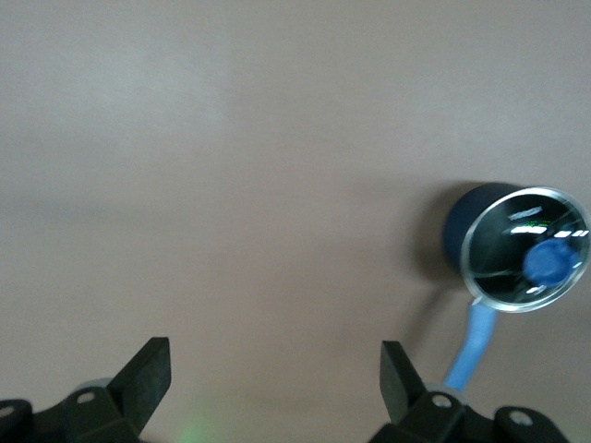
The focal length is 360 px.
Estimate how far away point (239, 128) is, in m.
0.509
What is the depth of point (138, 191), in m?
0.528
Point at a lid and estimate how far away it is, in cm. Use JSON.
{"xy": [526, 245], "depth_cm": 48.5}
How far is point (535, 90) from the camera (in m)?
0.505
